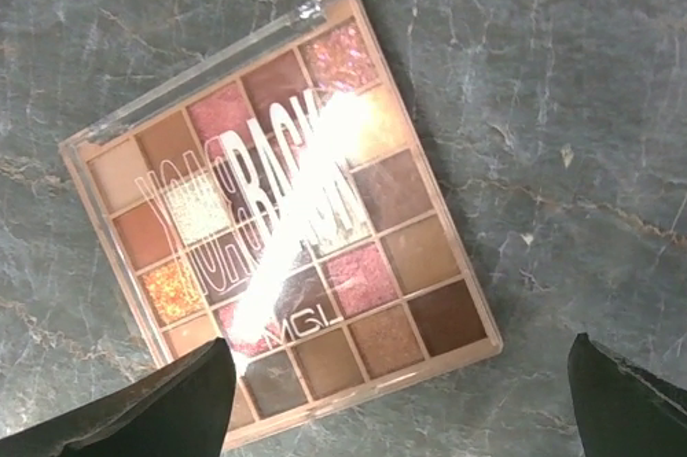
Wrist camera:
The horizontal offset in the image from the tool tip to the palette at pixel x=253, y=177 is 0.044 m left.
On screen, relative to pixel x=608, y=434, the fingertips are higher.
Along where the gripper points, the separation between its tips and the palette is 0.054 m.
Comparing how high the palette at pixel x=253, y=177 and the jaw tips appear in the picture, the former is higher.
